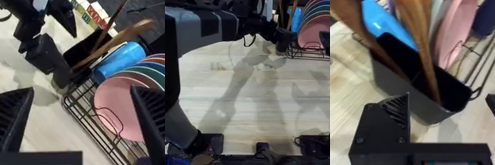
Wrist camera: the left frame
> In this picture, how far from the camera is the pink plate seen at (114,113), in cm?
~55cm.
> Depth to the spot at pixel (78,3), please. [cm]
~66cm.
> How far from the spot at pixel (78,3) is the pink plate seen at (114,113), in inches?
~14in.
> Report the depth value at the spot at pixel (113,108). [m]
~0.55m.
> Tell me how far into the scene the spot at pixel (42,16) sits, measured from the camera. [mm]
~337mm.
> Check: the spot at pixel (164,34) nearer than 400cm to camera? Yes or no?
Yes.
